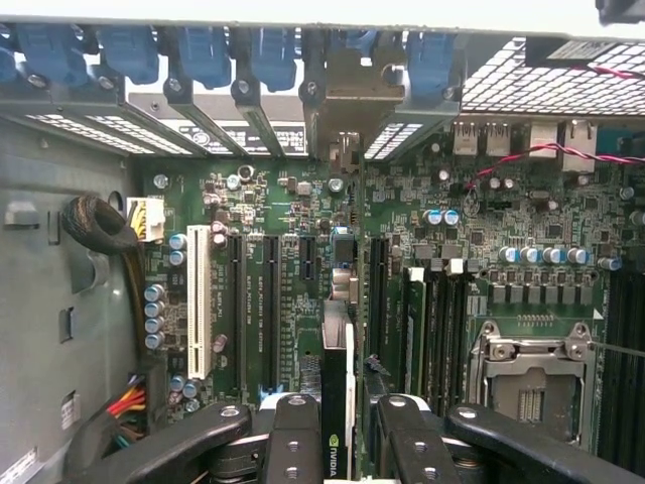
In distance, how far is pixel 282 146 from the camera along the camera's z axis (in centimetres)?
19.7

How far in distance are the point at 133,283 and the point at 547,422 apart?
257 millimetres

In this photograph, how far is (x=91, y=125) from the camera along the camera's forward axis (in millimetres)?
144

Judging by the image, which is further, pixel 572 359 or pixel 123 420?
pixel 572 359

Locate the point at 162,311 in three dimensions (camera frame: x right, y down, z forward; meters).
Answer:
(-0.092, 0.037, 0.229)

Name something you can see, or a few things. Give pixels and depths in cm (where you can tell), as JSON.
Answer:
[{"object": "CPU socket", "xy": [529, 384], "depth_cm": 23.5}, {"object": "green motherboard", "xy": [273, 202], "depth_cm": 22.8}, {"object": "silver bracket", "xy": [349, 101], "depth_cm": 11.9}, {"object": "gpu", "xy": [339, 353]}]

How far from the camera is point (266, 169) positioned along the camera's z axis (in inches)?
8.95

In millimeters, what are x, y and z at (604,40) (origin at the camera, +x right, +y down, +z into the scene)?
(58, -42, 80)

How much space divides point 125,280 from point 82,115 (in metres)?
0.115

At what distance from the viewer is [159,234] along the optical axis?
0.221 m

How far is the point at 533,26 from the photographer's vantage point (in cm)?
7.7

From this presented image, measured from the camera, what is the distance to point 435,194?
22.9 centimetres

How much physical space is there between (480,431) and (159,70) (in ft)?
0.420

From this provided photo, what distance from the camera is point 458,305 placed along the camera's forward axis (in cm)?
23.0

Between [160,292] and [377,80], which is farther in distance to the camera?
[160,292]

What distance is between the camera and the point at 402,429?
93 mm

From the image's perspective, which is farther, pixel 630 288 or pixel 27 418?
pixel 630 288
